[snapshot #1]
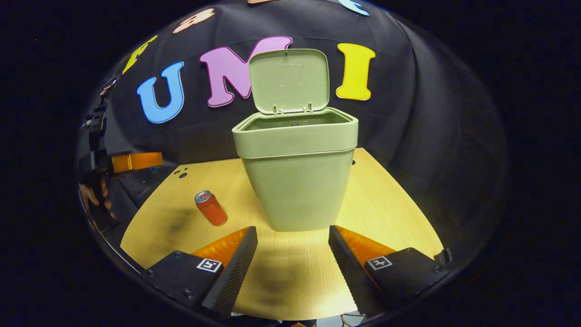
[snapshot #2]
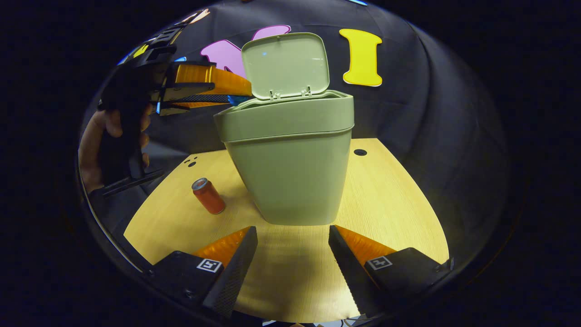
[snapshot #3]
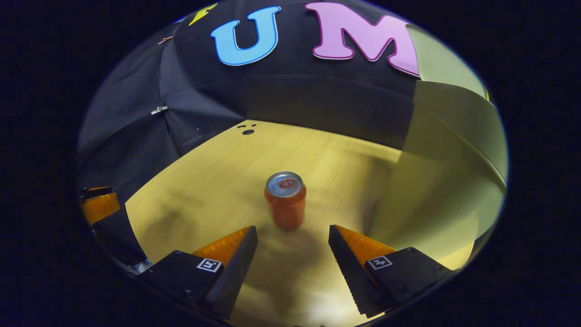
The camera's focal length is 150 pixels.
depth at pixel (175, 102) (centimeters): 55.9
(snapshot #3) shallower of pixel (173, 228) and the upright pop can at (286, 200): upright pop can at (286, 200)
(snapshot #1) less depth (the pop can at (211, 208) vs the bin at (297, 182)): bin
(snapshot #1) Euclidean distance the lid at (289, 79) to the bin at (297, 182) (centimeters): 27.4
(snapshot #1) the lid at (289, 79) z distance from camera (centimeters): 29.2
